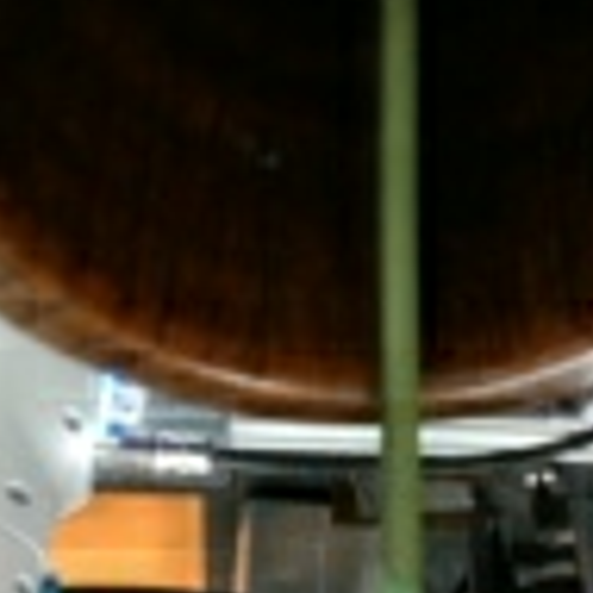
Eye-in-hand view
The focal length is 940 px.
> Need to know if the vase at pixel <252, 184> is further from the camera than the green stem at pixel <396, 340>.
yes
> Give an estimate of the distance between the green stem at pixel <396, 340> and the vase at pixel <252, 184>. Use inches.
2.3 inches
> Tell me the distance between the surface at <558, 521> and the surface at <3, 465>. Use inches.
67.6 inches
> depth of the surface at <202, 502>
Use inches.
89.2 inches
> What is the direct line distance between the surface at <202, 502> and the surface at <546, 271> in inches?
87.7 inches
